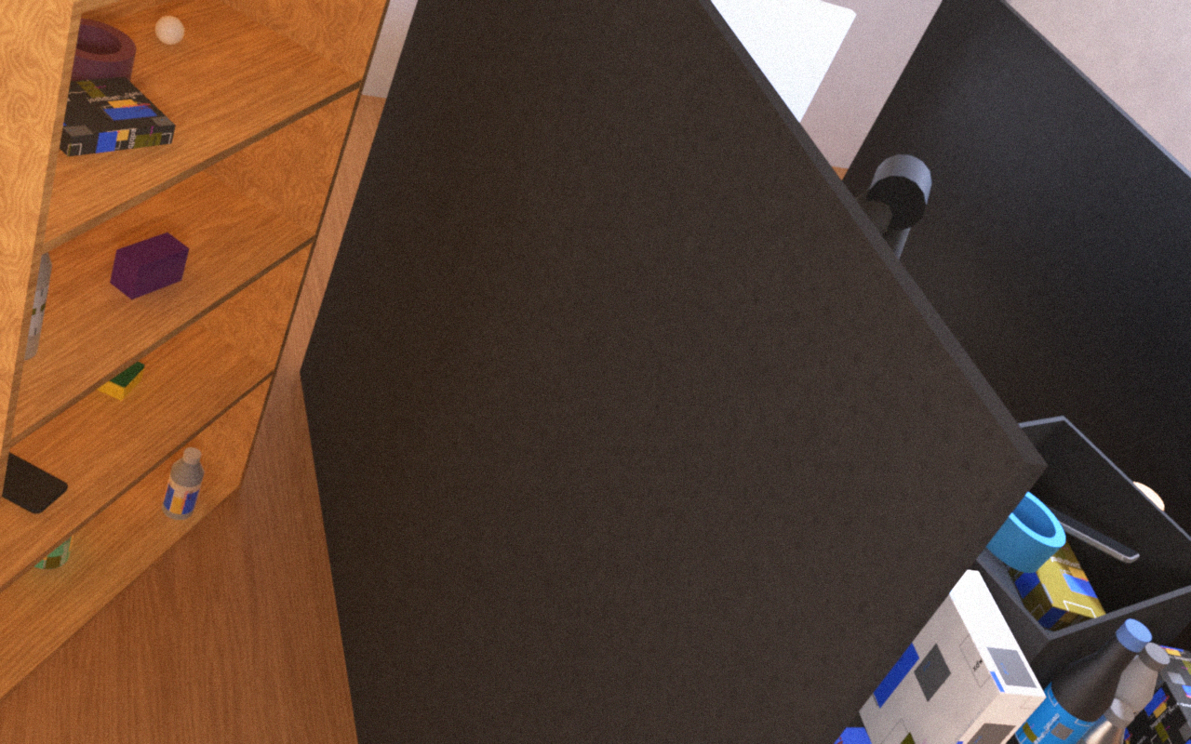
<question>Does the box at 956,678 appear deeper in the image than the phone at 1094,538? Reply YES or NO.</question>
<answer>NO</answer>
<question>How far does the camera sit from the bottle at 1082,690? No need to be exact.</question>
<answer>1.4 metres</answer>
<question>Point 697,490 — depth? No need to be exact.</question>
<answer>1.3 metres</answer>
